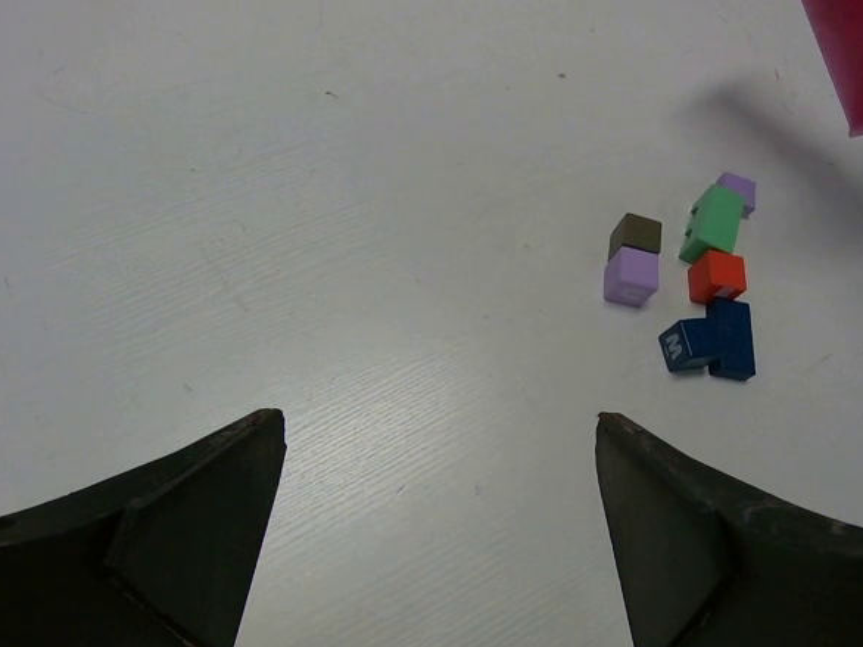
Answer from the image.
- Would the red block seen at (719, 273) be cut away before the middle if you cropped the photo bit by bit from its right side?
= yes
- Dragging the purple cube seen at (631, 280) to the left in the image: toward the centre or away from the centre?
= toward the centre
